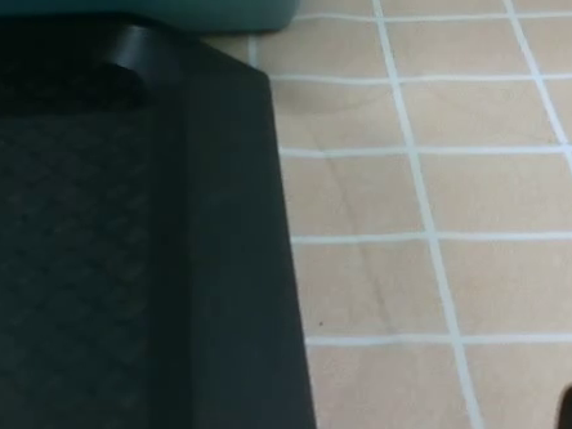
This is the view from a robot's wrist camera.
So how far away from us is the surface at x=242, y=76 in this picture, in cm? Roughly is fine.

about 34 centimeters

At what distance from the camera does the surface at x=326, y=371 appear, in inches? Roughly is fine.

about 12 inches

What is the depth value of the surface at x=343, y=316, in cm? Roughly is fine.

about 31 centimeters

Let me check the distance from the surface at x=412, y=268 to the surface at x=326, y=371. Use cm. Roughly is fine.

about 5 centimeters

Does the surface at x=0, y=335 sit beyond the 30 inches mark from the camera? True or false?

false

